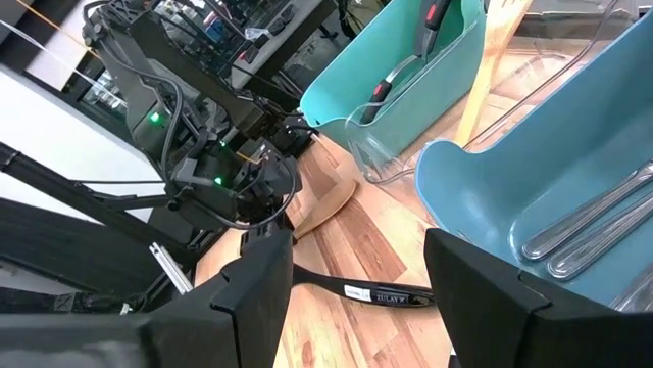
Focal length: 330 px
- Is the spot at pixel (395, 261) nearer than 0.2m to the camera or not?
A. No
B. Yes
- A
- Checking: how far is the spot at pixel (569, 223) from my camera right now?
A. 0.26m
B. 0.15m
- A
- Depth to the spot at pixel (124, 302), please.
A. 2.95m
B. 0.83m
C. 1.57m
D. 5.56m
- B
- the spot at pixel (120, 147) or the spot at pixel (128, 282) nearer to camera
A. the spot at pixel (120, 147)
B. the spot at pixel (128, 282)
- B
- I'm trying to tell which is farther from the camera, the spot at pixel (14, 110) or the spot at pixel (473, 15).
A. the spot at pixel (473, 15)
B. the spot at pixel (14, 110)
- B
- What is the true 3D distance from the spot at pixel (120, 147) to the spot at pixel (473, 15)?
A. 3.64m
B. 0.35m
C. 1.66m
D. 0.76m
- A
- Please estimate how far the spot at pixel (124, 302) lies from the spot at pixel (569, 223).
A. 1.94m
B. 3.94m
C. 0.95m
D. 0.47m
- C
